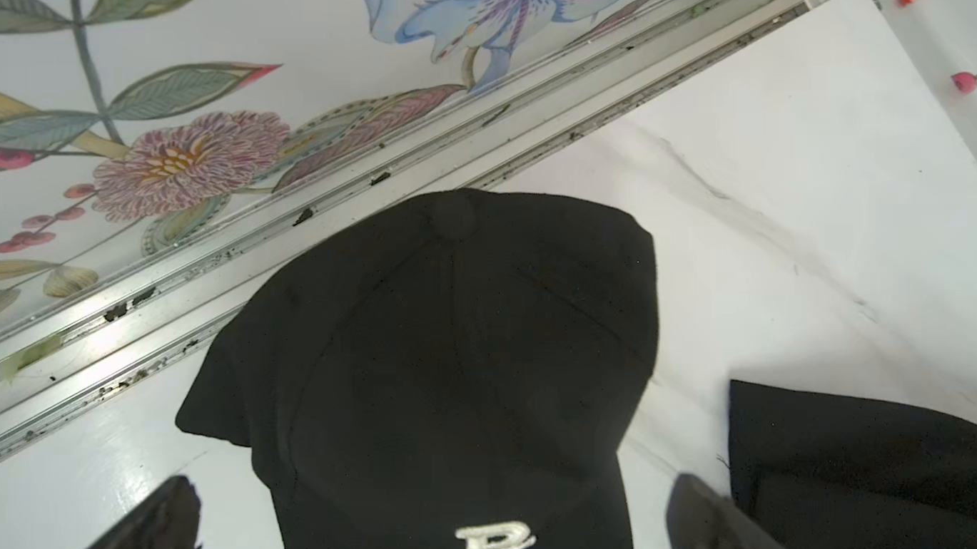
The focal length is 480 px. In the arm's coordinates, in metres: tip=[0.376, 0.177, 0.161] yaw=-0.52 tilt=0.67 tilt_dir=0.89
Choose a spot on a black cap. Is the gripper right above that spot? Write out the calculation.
Black cap: pixel (424, 376)
Where the gripper would land: (413, 440)
Offset right in the picture ≈ 0.003 m
Offset up in the picture ≈ 0.018 m
Picture right, in the arm's axes = (cos(yaw), sin(yaw)) = (cos(-0.52), sin(-0.52)) = (0.868, -0.497)
Picture up, in the arm's axes = (-sin(yaw), cos(yaw)) = (0.497, 0.868)
Move = offset right × picture right + offset up × picture up = 0.003 × (0.868, -0.497) + 0.018 × (0.497, 0.868) = (0.012, 0.014) m
Goal = tip + move = (0.376, 0.177) + (0.012, 0.014) = (0.388, 0.191) m
Distance to move = √(0.012² + 0.014²) = 0.018 m
Lined up (within 0.02 m)? 0.018 < 0.02, so yes
